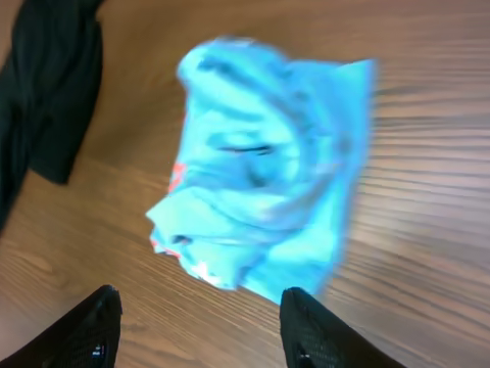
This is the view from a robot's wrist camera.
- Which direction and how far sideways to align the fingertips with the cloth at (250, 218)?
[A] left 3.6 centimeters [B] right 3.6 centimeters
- [B] right 3.6 centimeters
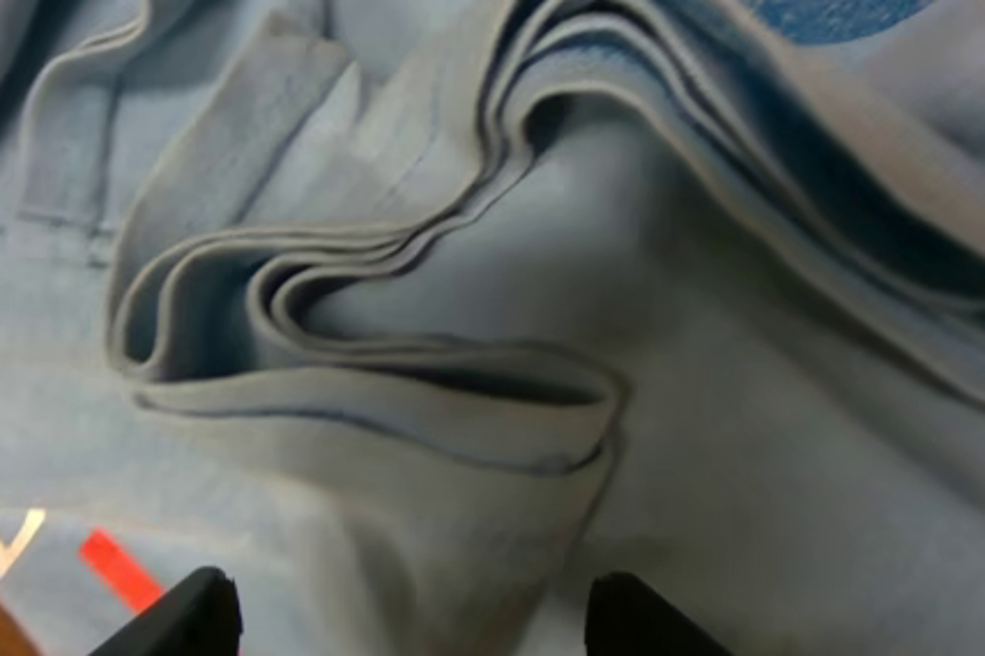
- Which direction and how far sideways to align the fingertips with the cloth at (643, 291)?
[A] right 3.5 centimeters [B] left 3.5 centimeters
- [A] right 3.5 centimeters
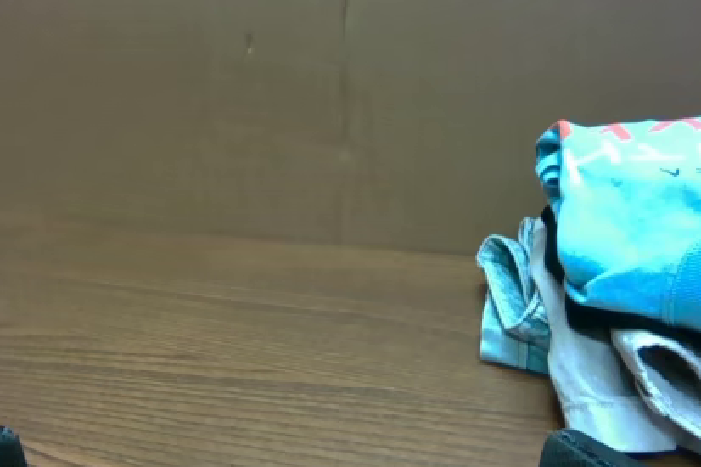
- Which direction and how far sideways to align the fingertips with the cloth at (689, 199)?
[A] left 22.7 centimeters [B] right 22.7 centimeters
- [B] right 22.7 centimeters
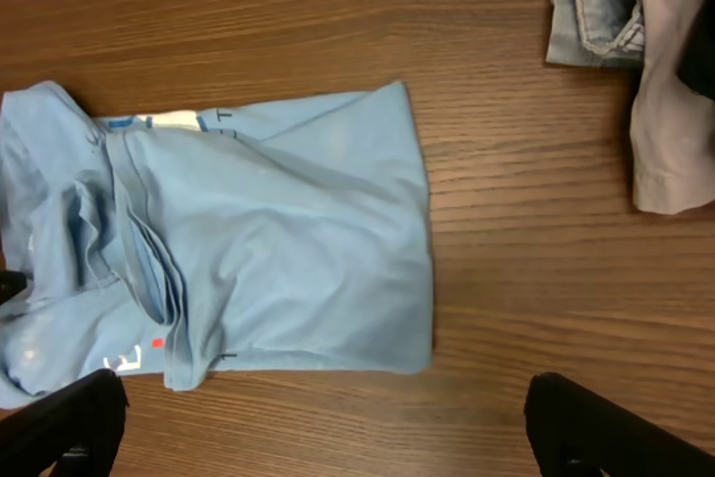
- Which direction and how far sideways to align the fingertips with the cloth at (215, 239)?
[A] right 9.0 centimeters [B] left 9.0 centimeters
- [B] left 9.0 centimeters
